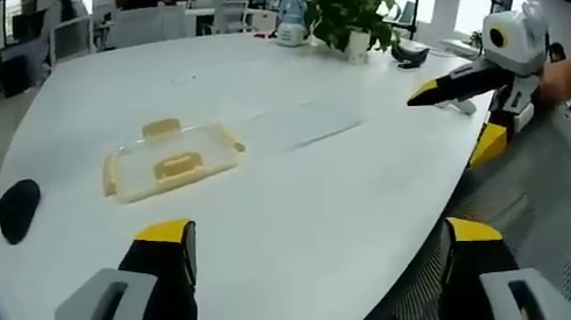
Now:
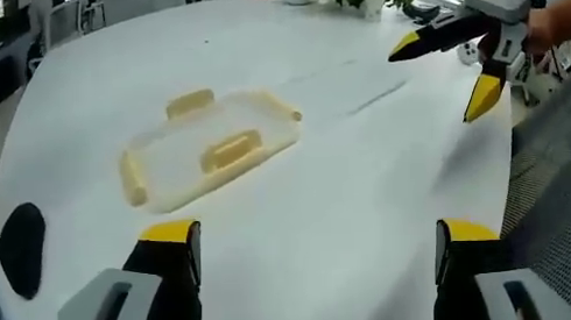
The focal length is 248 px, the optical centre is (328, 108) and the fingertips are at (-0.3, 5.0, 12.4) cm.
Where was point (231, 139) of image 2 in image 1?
[177, 156]
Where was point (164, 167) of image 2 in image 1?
[133, 172]
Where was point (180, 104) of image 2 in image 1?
[152, 127]
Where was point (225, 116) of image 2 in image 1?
[183, 140]
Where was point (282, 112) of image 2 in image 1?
[228, 142]
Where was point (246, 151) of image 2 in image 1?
[190, 168]
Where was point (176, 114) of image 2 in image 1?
[150, 134]
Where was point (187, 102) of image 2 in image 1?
[157, 127]
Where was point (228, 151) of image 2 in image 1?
[175, 166]
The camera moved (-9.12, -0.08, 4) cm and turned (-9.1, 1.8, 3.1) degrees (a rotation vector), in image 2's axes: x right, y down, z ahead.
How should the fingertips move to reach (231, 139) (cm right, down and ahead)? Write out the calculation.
Same point in image 1: (177, 156)
Lens distortion: too large to triangulate
Depth ~ 19.5 cm
Right of the camera ~ -8.2 cm
Down from the camera ~ 2.5 cm
From the fingertips = (right, down, depth) - fingertips = (-8.2, 2.5, 19.5) - (-0.3, 5.0, 12.4) = (-7.9, -2.5, 7.1) cm
Between the fingers? no
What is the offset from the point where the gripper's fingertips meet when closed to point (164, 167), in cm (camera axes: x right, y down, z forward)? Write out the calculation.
Same point in image 1: (133, 172)
Lens distortion: too large to triangulate
Depth ~ 19.5 cm
Right of the camera ~ -15.8 cm
Down from the camera ~ 5.7 cm
From the fingertips = (right, down, depth) - fingertips = (-15.8, 5.7, 19.5) - (-0.3, 5.0, 12.4) = (-15.5, 0.7, 7.1) cm
Between the fingers? no
